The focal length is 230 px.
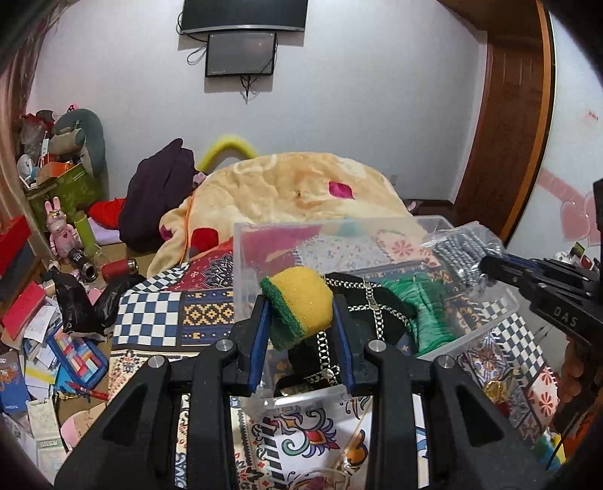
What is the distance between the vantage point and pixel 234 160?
54.89 inches

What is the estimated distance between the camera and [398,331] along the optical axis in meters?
0.171

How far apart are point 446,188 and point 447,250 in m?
2.375

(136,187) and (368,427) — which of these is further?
(136,187)

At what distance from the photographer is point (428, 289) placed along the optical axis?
22.4cm

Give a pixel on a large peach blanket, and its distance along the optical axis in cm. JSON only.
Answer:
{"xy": [301, 188], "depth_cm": 70.8}

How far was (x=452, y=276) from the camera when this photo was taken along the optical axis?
0.175m

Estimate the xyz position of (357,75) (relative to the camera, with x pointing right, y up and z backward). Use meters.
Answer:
(0.371, 1.123, -1.225)

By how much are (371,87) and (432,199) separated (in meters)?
1.308

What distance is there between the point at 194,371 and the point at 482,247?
0.240 meters

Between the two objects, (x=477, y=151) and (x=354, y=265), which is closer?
(x=354, y=265)

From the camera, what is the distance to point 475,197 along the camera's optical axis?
1.758 metres

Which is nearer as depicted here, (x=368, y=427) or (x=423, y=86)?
(x=368, y=427)

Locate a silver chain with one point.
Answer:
(375, 307)

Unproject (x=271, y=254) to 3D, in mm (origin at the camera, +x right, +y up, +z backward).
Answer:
(-32, -11, -241)

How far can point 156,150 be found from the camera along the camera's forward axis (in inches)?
47.15

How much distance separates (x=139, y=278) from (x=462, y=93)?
258.2cm

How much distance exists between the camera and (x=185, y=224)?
1.838ft

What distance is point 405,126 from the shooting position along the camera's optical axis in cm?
152.7

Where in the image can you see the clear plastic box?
(241,271)

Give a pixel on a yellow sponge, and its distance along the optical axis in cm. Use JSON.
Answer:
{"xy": [301, 303], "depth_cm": 11.0}
